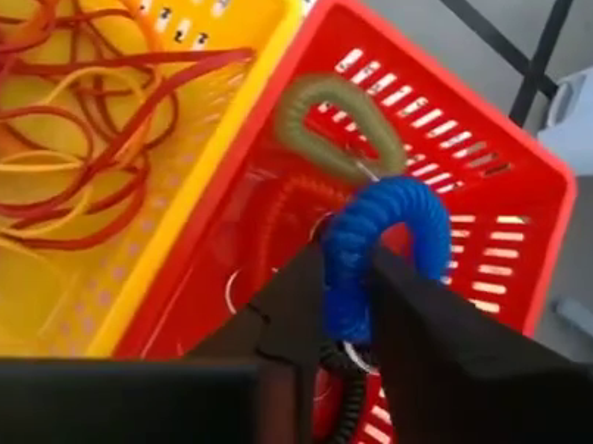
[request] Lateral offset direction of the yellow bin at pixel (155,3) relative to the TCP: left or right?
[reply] Pretty sure it's left.
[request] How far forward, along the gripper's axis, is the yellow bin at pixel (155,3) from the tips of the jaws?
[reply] 3 in forward.
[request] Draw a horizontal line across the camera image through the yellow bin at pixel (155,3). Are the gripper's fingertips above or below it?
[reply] In the camera image, the gripper's fingertips are below the yellow bin at pixel (155,3).
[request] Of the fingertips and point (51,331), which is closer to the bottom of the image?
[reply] Point (51,331) is nearer the bottom of the image than the fingertips.
